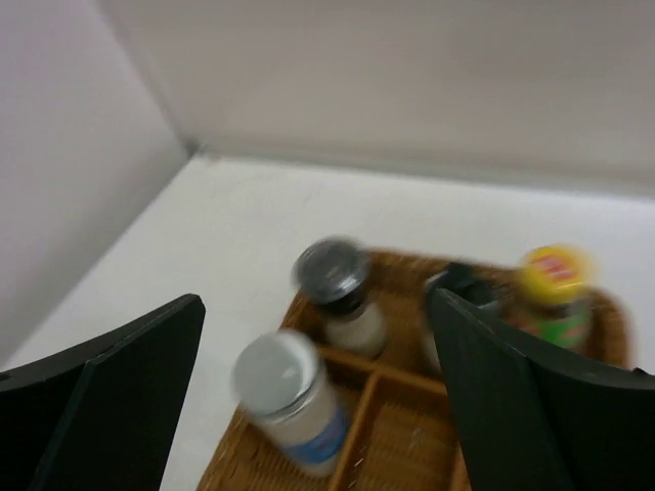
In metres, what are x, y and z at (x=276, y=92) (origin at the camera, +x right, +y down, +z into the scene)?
(-0.082, -0.246, 0.631)

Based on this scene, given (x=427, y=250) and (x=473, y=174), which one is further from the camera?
(x=473, y=174)

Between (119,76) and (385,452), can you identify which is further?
(119,76)

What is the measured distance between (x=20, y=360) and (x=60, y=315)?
72 mm

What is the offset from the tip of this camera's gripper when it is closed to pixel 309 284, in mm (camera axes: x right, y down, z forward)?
(-11, 9, 174)

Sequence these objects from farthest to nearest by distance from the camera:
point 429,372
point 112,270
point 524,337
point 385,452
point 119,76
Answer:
point 119,76 > point 112,270 > point 429,372 > point 385,452 > point 524,337

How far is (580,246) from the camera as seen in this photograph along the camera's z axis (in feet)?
1.44

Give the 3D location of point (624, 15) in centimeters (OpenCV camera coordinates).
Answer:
(26.7, -21.1, 36.0)

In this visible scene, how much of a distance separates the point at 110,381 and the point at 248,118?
27.00 inches

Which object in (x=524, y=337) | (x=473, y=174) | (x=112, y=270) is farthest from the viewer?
(x=112, y=270)

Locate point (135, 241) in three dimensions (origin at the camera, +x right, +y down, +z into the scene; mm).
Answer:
(-306, -12, 633)

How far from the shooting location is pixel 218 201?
646mm

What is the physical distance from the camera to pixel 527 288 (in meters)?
0.25

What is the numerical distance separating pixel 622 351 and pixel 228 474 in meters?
0.33

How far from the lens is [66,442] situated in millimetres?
72

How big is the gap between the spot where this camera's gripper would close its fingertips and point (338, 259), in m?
0.18

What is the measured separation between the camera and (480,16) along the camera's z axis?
0.41 meters

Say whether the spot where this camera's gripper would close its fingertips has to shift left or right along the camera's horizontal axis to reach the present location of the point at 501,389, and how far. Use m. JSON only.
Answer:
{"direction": "right", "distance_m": 0.043}

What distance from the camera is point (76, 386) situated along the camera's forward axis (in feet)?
0.24

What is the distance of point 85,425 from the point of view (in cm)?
7.7

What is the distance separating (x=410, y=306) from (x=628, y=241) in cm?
24.5

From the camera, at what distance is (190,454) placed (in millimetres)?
396

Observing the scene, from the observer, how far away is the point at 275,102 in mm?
652

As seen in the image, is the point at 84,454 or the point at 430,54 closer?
the point at 84,454

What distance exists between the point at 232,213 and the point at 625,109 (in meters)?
0.51

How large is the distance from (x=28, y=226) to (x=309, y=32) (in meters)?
0.49

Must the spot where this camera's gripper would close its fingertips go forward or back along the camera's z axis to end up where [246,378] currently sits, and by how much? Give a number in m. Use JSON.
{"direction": "forward", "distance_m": 0.112}
